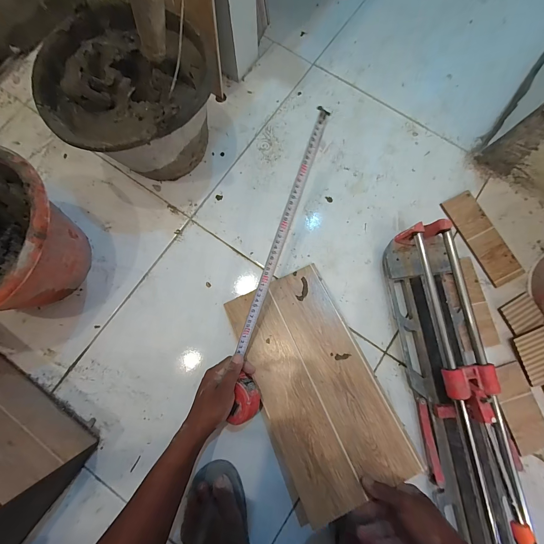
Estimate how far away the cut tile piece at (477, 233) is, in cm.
57.1
